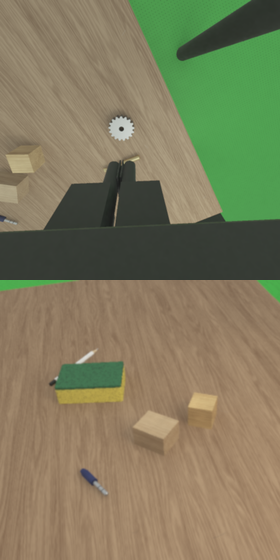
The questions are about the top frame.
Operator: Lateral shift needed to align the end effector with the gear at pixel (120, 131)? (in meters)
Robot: Best guess: 0.019 meters to the left.
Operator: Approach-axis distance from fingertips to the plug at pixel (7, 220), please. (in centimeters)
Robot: Around 18.5 centimeters forward.
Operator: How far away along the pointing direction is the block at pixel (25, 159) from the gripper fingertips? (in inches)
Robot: Around 5.9 inches to go.
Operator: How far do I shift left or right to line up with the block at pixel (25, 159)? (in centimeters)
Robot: 18.3 centimeters to the left to line up with the block at pixel (25, 159).
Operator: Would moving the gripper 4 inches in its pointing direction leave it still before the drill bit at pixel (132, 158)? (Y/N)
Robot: Y.
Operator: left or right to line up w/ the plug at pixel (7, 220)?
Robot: My answer: left.
